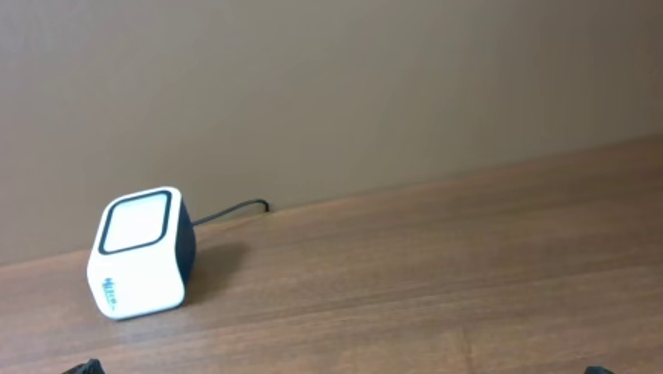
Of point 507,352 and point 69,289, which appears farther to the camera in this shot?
point 69,289

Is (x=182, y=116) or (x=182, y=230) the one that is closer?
(x=182, y=230)

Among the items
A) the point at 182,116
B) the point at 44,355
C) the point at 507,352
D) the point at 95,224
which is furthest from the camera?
the point at 95,224

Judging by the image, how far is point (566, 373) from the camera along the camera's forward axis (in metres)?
0.301

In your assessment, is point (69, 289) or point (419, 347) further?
point (69, 289)

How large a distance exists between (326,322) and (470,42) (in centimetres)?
35.0

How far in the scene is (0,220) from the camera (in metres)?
0.653

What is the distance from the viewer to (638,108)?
57.6 cm

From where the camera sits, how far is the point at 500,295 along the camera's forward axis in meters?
0.386

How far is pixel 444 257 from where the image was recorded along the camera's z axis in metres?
0.451

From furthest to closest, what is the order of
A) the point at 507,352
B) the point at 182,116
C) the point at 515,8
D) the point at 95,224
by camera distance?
the point at 95,224 → the point at 182,116 → the point at 515,8 → the point at 507,352

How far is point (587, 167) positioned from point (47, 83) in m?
0.633

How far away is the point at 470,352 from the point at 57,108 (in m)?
0.537

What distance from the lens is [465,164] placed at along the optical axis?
60.9 centimetres

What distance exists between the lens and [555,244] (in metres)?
0.431

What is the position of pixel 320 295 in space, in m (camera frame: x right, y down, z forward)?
(-0.010, 0.099, 0.443)

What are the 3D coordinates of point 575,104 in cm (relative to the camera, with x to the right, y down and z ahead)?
(29.1, -9.8, 57.6)

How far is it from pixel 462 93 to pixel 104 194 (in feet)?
1.536

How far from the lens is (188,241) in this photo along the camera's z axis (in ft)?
1.739

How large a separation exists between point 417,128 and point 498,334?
0.304m

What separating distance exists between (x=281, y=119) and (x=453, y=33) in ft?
0.722

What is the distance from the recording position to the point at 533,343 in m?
0.331

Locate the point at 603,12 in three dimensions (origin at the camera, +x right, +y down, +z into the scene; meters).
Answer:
(0.300, -0.191, 0.534)
